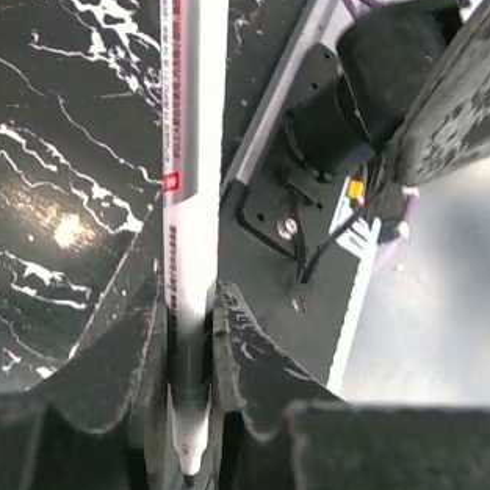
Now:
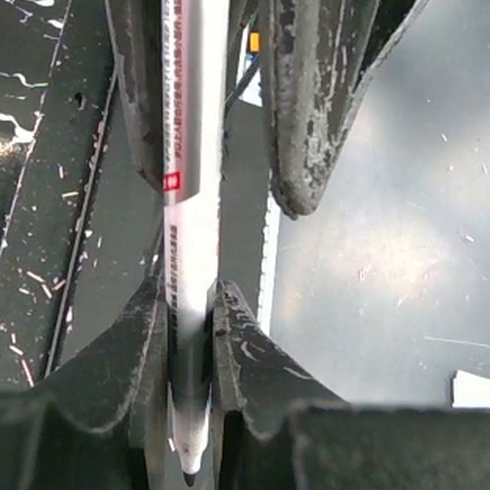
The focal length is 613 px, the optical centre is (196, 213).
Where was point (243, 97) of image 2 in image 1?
[340, 241]
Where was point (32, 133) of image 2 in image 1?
[140, 224]
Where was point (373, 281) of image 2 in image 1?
hidden
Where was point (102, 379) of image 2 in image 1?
on the gripper
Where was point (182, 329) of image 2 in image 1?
moved
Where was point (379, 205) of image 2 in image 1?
[443, 374]
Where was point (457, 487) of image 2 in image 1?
on the gripper
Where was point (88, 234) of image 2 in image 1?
hidden
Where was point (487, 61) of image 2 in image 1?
out of view
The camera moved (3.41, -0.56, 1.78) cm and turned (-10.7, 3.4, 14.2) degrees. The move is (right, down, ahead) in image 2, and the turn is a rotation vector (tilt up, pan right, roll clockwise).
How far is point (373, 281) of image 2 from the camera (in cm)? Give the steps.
In image 1: hidden, so can't triangulate
Depth by eye ≈ 44.3 cm
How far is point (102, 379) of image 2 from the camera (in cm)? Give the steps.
In image 1: it moves with the camera, so can't triangulate
Depth by eye ≈ 8.5 cm
